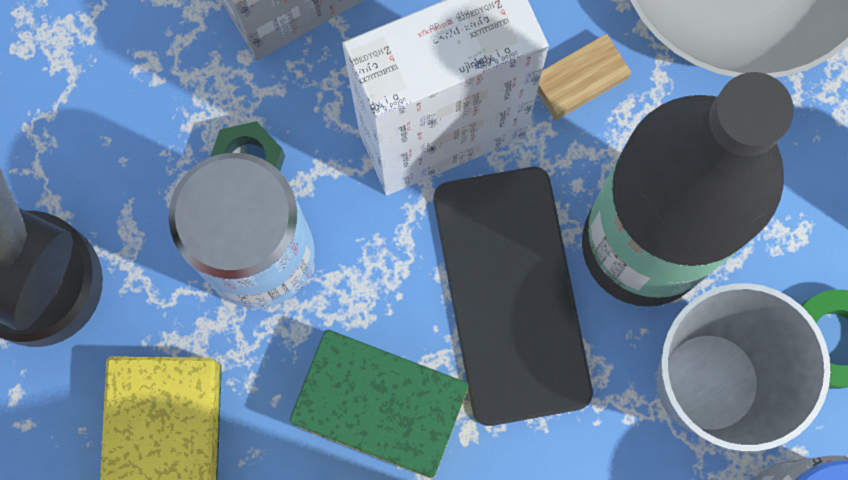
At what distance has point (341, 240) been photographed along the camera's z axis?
2.891ft

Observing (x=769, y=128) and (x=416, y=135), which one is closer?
(x=769, y=128)

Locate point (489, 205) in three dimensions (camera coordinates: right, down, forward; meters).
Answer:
(0.038, -0.020, 0.876)

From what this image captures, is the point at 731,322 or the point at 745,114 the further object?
the point at 731,322

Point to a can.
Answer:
(242, 229)

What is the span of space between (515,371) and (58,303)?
26.2cm

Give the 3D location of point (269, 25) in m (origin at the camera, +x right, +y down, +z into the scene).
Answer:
(-0.089, -0.123, 0.857)

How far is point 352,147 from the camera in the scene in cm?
89.1

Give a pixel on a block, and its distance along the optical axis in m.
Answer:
(582, 77), 0.882 m

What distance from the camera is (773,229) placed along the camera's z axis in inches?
34.69

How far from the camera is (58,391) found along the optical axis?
0.866m

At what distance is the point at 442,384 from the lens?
83.2 centimetres

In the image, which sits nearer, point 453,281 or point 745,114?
point 745,114

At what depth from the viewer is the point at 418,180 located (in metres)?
0.882

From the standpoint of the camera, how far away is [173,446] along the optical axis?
831 millimetres

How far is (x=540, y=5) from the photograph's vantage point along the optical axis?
0.906 metres

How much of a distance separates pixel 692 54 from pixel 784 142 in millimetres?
79

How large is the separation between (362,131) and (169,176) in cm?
12.4

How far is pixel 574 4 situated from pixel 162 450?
14.16 inches
